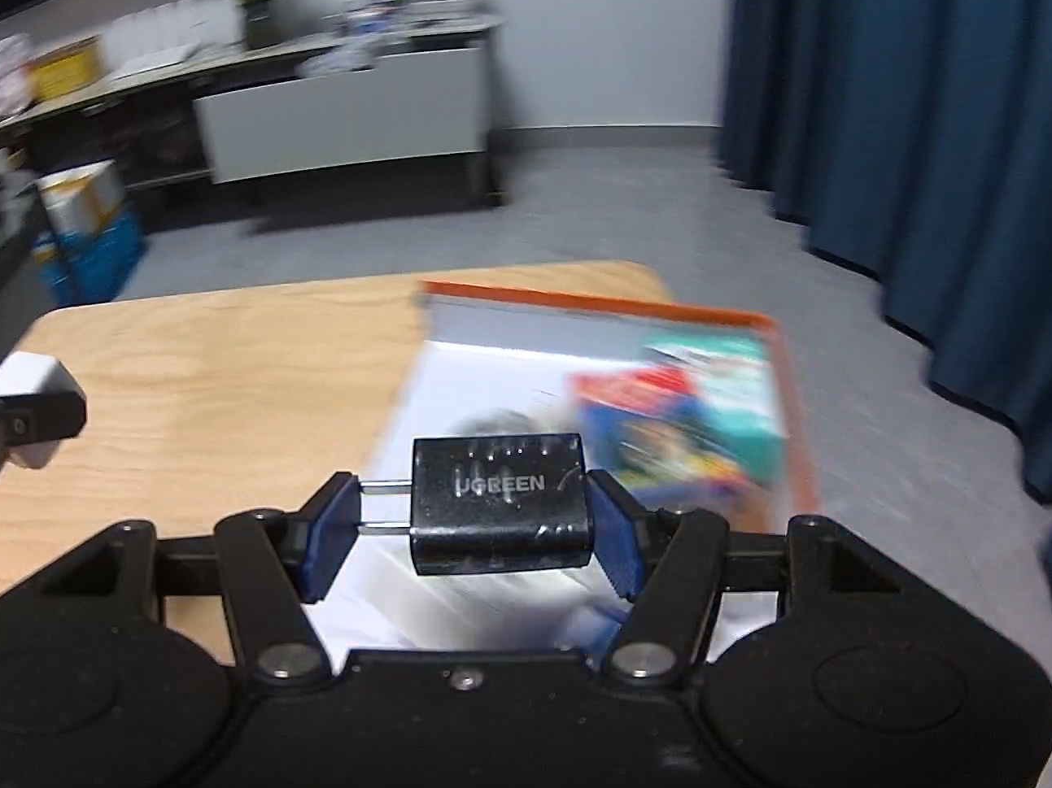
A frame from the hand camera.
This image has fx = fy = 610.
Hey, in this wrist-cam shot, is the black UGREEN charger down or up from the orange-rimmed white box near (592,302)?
Down

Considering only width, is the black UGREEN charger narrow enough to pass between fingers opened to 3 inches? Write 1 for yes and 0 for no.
1

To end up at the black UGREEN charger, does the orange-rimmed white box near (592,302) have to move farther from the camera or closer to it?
Closer

